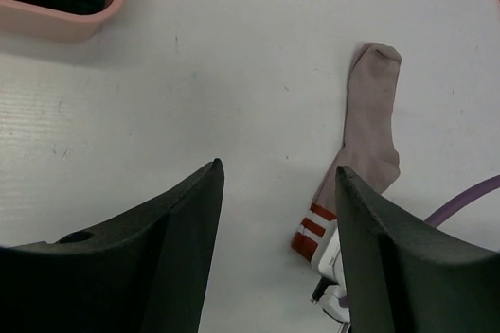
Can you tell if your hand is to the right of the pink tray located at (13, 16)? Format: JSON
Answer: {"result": true}
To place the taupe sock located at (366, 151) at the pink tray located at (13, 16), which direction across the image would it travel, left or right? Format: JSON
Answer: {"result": "left"}
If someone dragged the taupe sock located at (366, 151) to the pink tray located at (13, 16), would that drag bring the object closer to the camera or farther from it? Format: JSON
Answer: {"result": "closer"}
